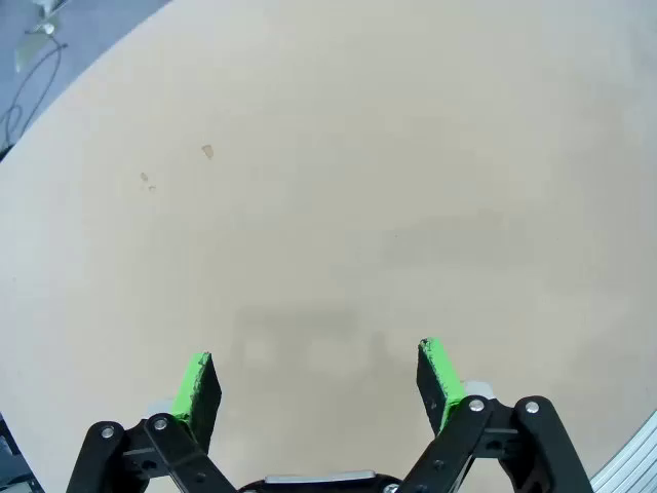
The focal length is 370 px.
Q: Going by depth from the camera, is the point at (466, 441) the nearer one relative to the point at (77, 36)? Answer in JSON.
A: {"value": true}
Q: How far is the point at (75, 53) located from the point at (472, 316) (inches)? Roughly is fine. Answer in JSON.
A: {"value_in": 85}
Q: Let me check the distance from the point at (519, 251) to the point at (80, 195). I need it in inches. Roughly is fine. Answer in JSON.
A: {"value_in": 14}
